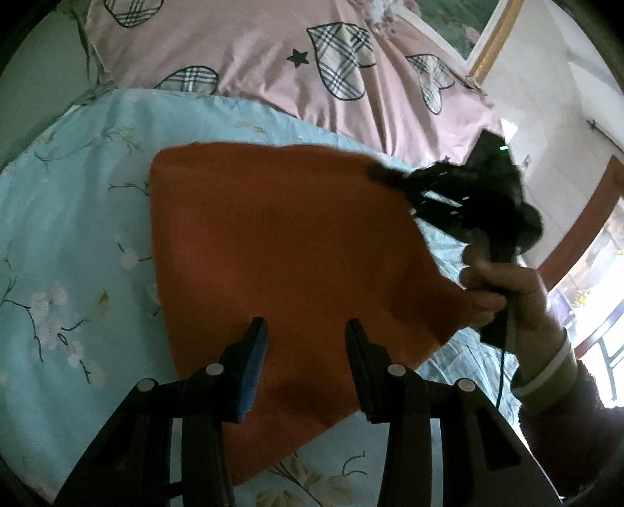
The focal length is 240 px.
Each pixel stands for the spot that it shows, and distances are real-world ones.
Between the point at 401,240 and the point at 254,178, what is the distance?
147mm

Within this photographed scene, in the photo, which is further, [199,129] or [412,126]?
[412,126]

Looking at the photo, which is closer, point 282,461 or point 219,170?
point 282,461

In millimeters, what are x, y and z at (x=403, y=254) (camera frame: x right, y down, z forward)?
(87, -7, 205)

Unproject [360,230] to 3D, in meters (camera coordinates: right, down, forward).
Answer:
(0.047, -0.027, 0.209)

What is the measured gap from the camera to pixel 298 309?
16.5 cm

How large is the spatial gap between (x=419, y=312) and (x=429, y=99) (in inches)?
25.50

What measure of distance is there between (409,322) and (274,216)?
14.3 centimetres

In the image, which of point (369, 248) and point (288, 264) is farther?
point (369, 248)

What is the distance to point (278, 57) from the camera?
359 mm

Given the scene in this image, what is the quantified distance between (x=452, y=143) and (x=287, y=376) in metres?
0.829

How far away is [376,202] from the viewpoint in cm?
22.2

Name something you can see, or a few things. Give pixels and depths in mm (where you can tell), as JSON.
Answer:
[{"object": "orange cloth", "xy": [272, 250], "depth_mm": 184}, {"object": "pink quilt", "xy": [254, 55]}, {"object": "pale blue floral bedsheet", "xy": [78, 218]}]

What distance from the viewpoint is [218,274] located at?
0.513ft

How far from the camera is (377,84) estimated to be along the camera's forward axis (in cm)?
44.0

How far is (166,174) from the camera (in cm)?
19.2

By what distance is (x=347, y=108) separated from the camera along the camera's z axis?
1.586 ft

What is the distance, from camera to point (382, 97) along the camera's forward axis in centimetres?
47.3
